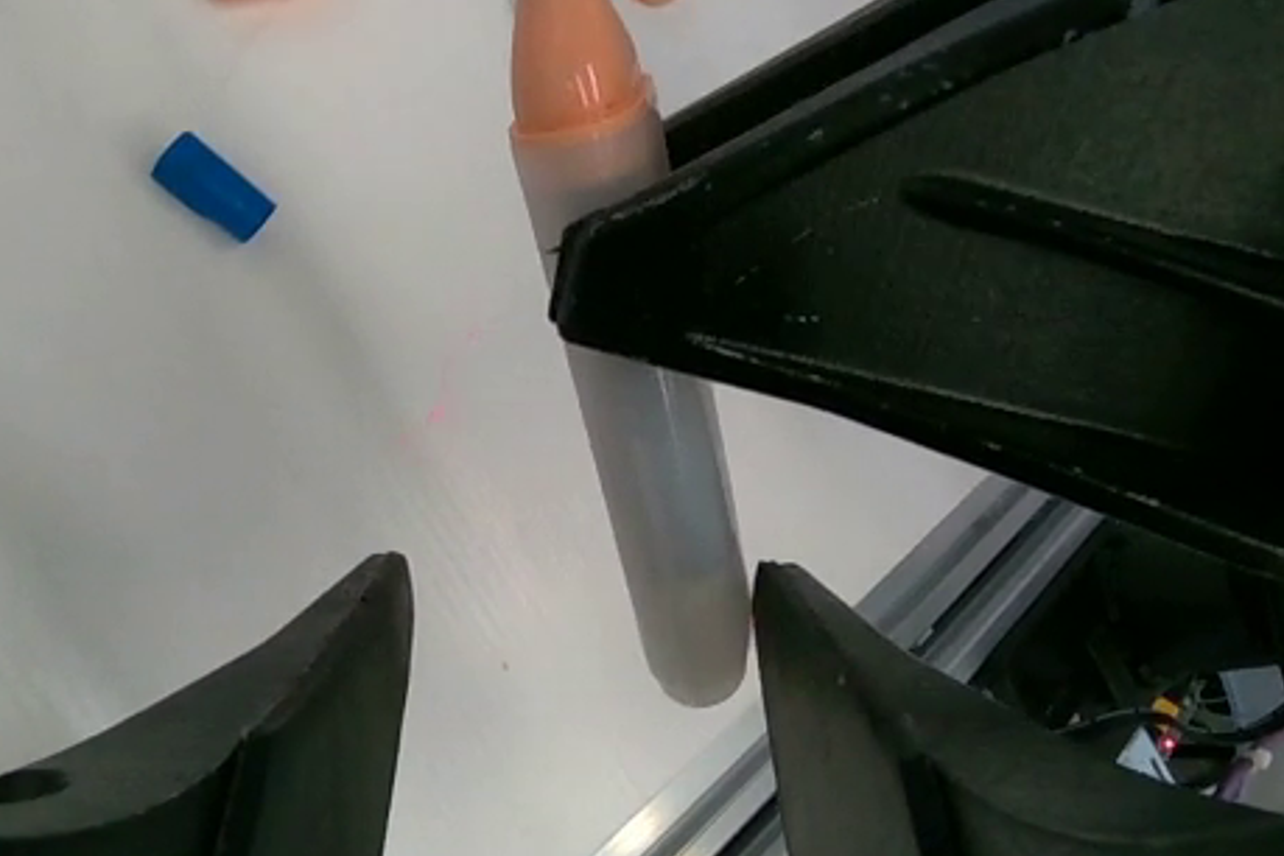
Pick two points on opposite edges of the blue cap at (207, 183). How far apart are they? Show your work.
Physical size ≈ 3.1 cm
Endpoints: (164, 151), (260, 223)
Apparent size = √((260 − 164)² + (223 − 151)²) = 120 px
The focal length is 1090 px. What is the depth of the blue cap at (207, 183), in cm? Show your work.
Depth = focal length × physical size ÷ apparent size = 1090 × 3.1 ÷ 120 = 28.2 cm
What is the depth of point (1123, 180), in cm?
9.8
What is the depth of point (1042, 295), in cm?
10.3
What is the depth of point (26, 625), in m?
0.253
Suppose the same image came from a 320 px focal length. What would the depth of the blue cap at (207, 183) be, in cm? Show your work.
Depth = focal length × physical size ÷ apparent size = 320 × 3.1 ÷ 120 = 8.3 cm
